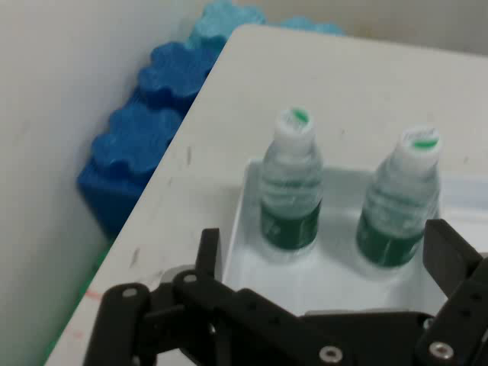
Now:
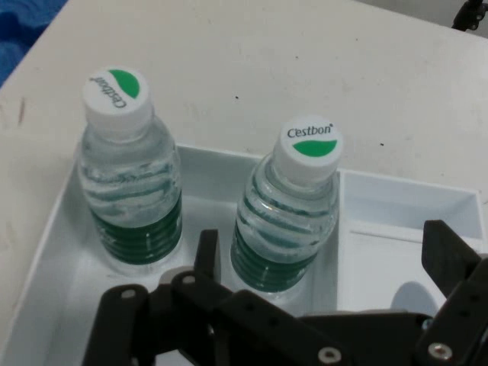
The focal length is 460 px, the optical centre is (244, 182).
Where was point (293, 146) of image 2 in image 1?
[409, 144]
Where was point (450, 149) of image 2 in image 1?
out of view
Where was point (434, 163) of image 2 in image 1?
out of view
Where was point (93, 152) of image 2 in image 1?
[273, 165]
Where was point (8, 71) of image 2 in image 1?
[169, 131]
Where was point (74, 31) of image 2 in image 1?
[216, 98]
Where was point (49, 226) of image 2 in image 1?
[233, 223]
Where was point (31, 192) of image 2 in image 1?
[204, 210]
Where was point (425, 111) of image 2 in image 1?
out of view
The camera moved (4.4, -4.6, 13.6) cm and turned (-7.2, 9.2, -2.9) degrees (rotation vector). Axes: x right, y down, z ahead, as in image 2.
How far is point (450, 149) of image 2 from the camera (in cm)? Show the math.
In image 1: out of view, so can't triangulate
Depth: about 45.9 cm
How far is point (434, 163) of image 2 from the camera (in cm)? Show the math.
In image 1: out of view, so can't triangulate
Depth: about 44.6 cm
